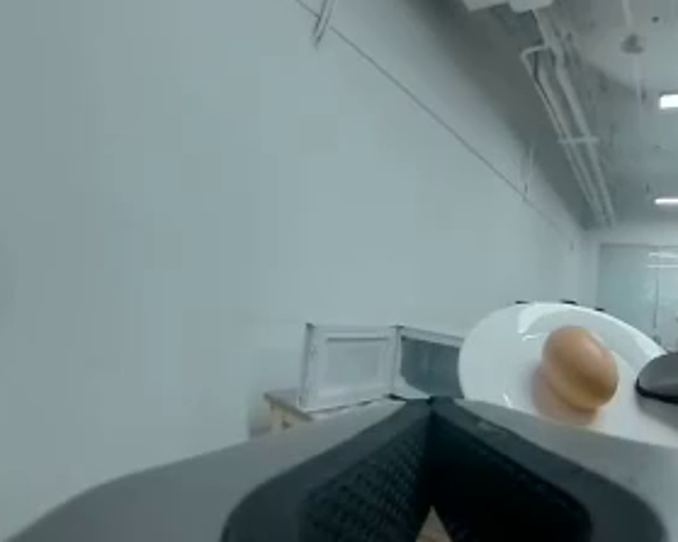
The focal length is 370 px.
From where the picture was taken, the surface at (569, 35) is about 202 cm away.
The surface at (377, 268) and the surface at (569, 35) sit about 231 cm from each other.
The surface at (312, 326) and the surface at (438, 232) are 123 cm apart.
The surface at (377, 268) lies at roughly 170 cm from the camera.
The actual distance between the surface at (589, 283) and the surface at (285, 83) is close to 553 cm.
